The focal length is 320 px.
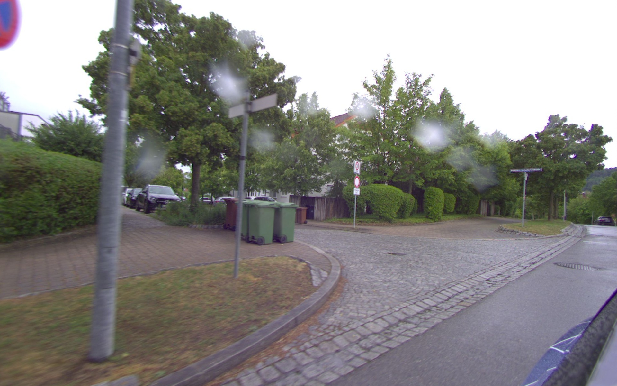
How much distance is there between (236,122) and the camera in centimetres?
979

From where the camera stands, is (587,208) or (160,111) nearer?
(160,111)

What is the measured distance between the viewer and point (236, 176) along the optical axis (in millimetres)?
30756

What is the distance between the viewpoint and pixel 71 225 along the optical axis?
27.8 feet

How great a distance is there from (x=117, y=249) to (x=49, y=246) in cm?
149

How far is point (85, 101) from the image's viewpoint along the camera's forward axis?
486 inches

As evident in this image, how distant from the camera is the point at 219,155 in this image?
10472 mm

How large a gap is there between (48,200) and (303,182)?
56.7 feet

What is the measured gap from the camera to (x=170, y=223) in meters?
11.6

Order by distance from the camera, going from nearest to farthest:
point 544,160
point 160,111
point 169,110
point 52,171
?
point 52,171
point 169,110
point 160,111
point 544,160

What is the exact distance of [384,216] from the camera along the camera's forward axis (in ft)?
62.6

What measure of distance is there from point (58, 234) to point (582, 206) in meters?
96.6

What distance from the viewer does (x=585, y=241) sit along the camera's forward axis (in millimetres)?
11914

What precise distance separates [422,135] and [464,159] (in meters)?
5.61

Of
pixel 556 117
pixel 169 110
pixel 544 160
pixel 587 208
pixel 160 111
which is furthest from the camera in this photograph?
pixel 587 208

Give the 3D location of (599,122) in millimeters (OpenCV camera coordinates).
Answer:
(18732, -4084, 20220)

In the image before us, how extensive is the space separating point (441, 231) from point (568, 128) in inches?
550

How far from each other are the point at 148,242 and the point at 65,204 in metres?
2.31

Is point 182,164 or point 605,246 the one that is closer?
point 182,164

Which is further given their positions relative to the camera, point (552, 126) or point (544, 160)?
point (552, 126)

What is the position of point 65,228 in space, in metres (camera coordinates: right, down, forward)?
(-6.26, 0.99, 8.34)

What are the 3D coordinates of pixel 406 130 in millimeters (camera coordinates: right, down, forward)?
(6501, -3584, 20207)

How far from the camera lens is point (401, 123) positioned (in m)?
24.4
